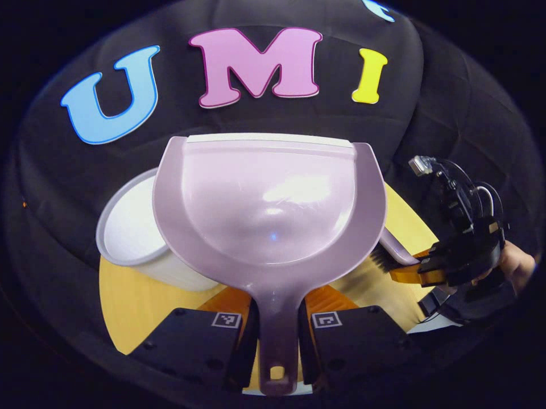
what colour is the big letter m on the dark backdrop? the letter m is pink.
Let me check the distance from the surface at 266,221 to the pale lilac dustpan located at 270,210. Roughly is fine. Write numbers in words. Twelve millimetres.
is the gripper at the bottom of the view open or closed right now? it looks closed around a handle.
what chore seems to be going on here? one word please sweeping
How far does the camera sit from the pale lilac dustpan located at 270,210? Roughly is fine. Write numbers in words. One hundred fifty-eight millimetres.
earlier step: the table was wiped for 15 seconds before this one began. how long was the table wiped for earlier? it was wiped for 15 seconds.
